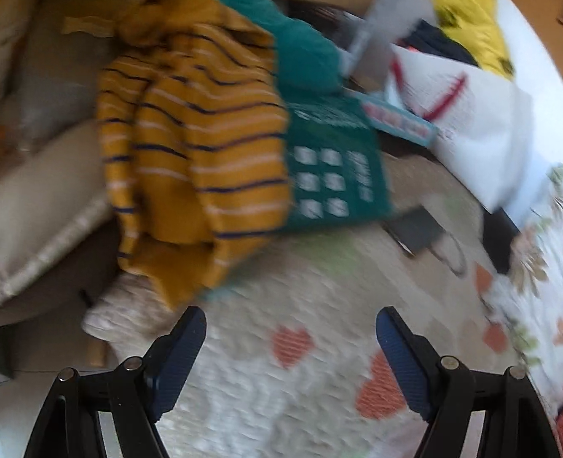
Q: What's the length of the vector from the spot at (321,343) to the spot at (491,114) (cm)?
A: ~56.9 centimeters
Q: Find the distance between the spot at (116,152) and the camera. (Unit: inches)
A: ~6.4 inches
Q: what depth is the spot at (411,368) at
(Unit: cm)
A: ~7.0 centimeters
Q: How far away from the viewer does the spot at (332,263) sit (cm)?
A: ~30.9 centimeters
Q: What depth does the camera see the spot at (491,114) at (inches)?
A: ~14.9 inches
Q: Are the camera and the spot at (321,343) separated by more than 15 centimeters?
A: yes
